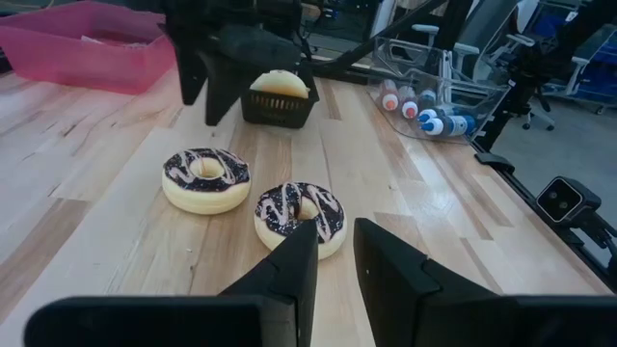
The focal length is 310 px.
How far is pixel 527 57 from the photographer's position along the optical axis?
0.724 m

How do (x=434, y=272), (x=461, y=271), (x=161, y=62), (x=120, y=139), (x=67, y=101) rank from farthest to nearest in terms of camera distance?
(x=161, y=62)
(x=67, y=101)
(x=120, y=139)
(x=461, y=271)
(x=434, y=272)

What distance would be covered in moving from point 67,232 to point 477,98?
0.581m

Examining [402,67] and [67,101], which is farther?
[402,67]

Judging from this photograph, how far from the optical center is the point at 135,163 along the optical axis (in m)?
0.328

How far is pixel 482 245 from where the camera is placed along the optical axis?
12.90 inches

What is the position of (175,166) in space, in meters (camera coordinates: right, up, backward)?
(-0.125, 0.009, -0.288)

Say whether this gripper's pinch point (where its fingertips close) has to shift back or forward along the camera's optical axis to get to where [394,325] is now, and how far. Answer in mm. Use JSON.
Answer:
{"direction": "back", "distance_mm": 39}

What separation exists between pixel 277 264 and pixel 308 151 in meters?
0.353

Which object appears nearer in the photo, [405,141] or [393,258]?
[393,258]

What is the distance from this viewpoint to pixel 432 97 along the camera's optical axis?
51.0cm

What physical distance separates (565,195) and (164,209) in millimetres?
445

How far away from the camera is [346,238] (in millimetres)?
298

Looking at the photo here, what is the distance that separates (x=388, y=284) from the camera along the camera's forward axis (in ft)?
0.240

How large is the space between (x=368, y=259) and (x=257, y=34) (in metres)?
0.193

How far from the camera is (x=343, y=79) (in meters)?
0.709

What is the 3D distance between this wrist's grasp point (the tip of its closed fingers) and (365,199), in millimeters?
253

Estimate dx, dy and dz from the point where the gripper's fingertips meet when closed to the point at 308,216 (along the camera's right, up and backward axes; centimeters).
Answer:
(-1.1, -1.7, -17.3)

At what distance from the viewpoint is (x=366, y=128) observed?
1.707 feet

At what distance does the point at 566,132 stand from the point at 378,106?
4.101 meters

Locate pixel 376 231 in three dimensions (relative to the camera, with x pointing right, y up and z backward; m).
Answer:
(0.020, -0.016, -0.092)

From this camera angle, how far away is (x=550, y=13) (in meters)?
3.522

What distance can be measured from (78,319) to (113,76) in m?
0.500

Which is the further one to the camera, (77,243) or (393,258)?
(77,243)

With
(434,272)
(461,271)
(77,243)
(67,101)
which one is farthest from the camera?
(67,101)

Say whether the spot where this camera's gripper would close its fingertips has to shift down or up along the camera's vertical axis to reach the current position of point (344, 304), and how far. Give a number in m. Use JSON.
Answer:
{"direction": "down", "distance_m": 0.079}

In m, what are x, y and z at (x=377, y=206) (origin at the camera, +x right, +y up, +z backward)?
(0.075, -0.034, -0.349)
